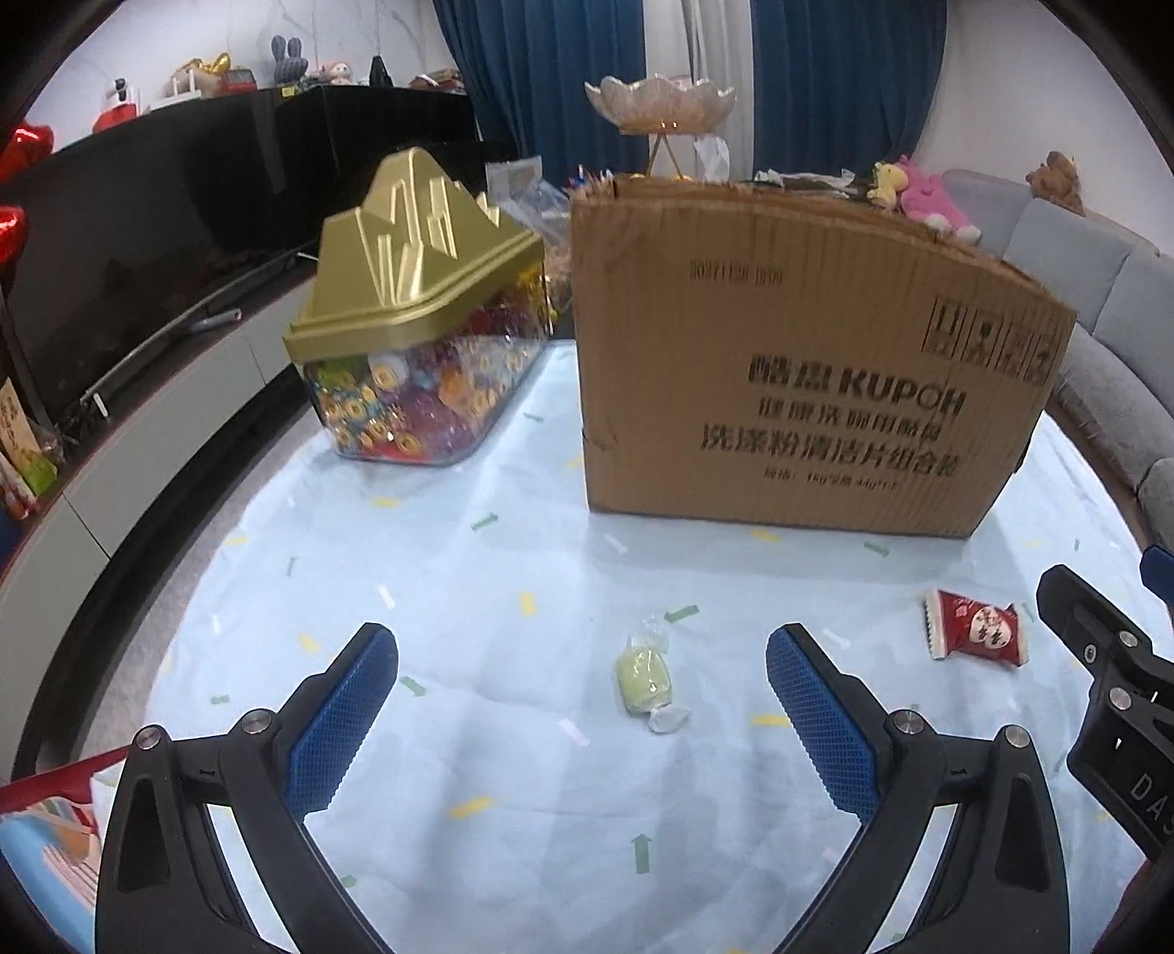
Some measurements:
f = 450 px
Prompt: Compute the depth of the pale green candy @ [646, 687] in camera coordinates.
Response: 15.4 cm.

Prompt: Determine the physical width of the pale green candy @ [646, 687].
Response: 1.9 cm.

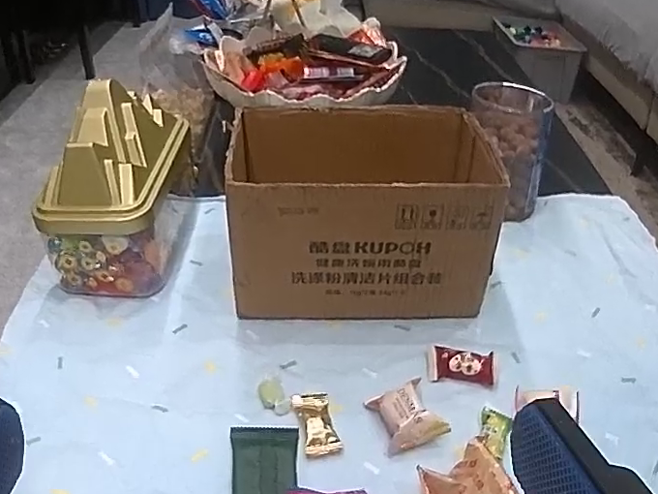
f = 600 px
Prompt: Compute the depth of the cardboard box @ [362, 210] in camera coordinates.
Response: 47.3 cm.

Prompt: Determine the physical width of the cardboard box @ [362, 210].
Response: 22.9 cm.

